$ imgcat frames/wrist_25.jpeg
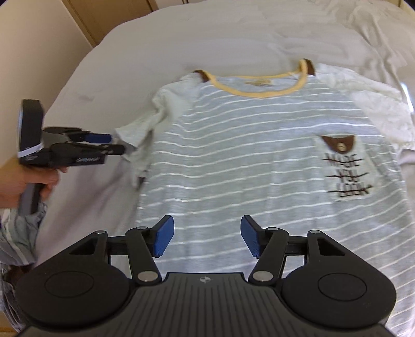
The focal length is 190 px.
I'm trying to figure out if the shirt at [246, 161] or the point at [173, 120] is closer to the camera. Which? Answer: the shirt at [246, 161]
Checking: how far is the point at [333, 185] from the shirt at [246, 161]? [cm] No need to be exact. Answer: 13 cm
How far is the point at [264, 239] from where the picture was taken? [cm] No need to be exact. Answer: 9 cm
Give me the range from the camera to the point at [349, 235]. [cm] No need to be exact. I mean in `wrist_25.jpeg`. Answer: 19 cm
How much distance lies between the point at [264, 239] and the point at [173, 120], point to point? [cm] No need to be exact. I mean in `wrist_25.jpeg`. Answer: 29 cm
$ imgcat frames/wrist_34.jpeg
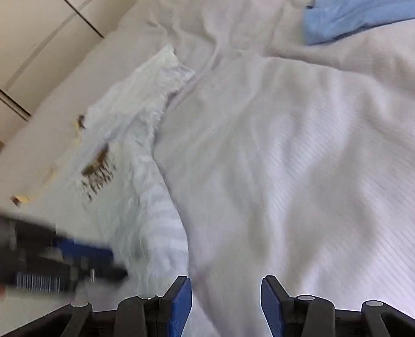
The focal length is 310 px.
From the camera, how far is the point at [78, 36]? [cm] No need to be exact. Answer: 191 cm
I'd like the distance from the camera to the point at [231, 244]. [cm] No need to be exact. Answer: 22 cm
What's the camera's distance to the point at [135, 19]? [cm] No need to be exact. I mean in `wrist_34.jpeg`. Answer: 102 cm
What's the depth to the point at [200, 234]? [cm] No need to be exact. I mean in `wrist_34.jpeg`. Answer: 24 cm
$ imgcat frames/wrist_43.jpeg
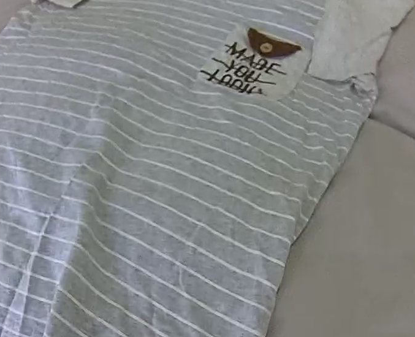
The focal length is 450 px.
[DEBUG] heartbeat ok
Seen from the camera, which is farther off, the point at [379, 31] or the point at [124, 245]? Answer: the point at [379, 31]
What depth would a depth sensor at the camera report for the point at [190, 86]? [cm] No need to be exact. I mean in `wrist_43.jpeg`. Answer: 48 cm
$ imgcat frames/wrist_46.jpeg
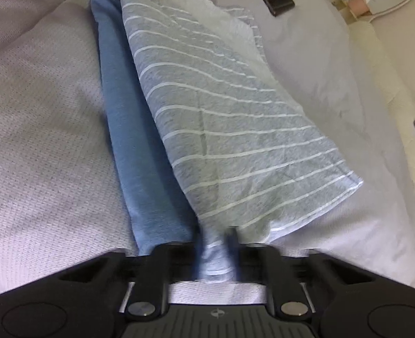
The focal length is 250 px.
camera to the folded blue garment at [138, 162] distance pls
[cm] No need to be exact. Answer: 16 cm
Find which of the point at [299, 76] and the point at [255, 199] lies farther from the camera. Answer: the point at [299, 76]
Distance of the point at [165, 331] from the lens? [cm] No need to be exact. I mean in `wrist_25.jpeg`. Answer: 4 cm
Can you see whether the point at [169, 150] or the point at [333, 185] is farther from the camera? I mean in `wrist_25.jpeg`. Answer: the point at [169, 150]
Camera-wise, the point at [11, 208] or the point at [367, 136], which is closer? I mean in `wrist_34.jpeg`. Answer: the point at [367, 136]
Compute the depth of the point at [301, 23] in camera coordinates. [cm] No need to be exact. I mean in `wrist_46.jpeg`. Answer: 46 cm
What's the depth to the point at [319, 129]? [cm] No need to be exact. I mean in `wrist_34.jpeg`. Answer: 24 cm
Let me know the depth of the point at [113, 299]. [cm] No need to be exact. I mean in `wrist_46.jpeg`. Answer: 6 cm
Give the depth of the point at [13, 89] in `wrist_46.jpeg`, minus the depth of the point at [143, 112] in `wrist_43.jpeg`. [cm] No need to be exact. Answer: -32 cm
